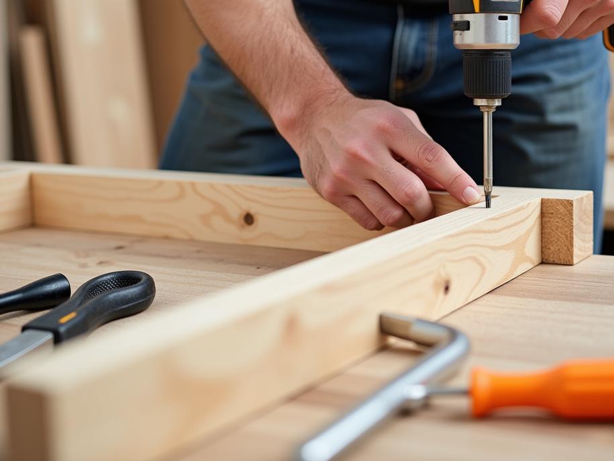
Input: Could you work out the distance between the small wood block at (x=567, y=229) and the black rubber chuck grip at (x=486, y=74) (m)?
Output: About 0.17 m.
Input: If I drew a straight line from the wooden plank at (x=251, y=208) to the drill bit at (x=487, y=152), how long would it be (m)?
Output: About 0.27 m.
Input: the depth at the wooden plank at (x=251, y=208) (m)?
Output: About 1.34 m.
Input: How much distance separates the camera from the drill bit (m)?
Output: About 1.21 m.
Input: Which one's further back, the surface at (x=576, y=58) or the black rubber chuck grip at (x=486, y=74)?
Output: The surface at (x=576, y=58).
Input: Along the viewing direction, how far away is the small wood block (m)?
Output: About 1.23 m.
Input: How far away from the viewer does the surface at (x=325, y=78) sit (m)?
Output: About 1.36 m.
